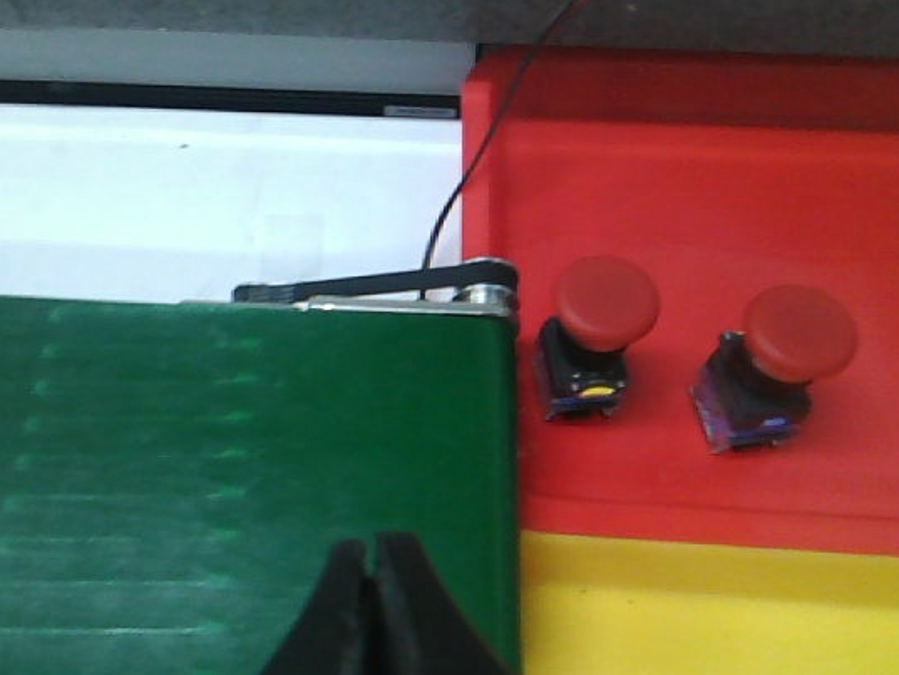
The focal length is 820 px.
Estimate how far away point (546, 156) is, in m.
0.428
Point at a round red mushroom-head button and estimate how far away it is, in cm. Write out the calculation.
Pixel: (608, 297)
Edge pixels: (556, 304), (658, 304)
Size in the image = 658 - 556 = 102 px
Physical size ≈ 3.6 cm
Depth = focal length × physical size / size in the image = 820 × 3.6 / 102 = 28.9 cm
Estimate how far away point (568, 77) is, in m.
0.415
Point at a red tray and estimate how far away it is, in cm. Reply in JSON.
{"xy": [737, 175], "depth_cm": 41.8}
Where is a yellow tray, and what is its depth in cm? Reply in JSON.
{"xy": [727, 672], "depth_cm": 31.1}
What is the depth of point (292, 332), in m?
0.306
